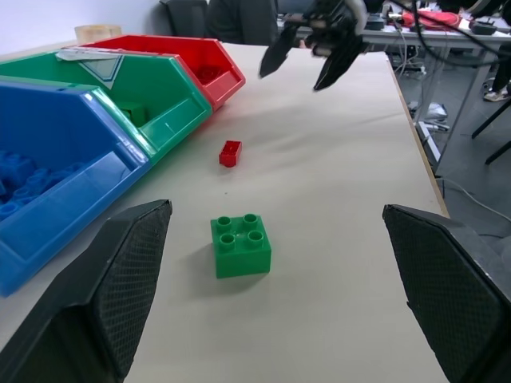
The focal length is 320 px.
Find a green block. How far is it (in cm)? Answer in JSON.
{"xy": [240, 245], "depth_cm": 18.0}
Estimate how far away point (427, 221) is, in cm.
7.8
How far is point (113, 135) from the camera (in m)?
0.218
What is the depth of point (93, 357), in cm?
6.0
